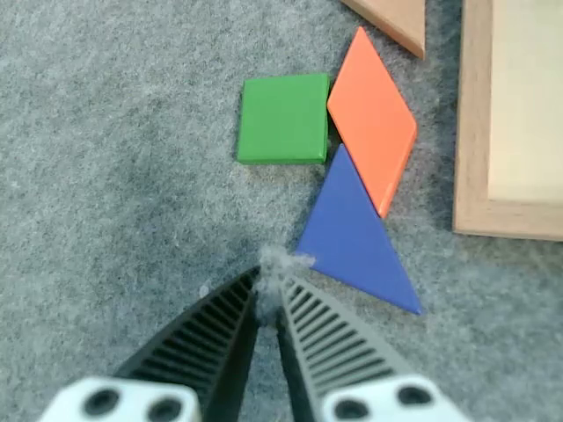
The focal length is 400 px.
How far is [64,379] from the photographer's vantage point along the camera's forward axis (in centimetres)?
18.0

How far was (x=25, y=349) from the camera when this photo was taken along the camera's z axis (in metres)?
0.19

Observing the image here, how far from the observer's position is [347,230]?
0.457 feet

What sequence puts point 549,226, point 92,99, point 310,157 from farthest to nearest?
point 92,99 > point 310,157 > point 549,226

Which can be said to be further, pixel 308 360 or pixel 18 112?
pixel 18 112

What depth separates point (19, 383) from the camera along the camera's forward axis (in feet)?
0.62

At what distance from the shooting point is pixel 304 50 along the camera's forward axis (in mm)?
170

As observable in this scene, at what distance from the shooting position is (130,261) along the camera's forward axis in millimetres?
179

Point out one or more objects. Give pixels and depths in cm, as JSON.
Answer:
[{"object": "wooden triangle", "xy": [396, 21], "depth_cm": 14.8}, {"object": "dark blue triangle", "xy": [353, 238], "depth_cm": 13.8}, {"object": "orange parallelogram", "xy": [374, 133], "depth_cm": 14.3}, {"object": "green square", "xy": [283, 120], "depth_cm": 15.6}]

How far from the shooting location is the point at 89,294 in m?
0.18

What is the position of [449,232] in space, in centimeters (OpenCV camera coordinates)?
(5.8, 0.7, 13.6)

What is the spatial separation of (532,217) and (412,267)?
0.129 ft

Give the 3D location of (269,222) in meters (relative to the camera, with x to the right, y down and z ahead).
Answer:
(-0.004, 0.004, 0.160)

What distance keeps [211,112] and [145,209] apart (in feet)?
0.17

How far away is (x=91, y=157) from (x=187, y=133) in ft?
0.18

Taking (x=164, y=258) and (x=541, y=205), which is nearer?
(x=541, y=205)

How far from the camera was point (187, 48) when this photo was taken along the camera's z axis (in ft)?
0.63

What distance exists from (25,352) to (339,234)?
0.536 ft
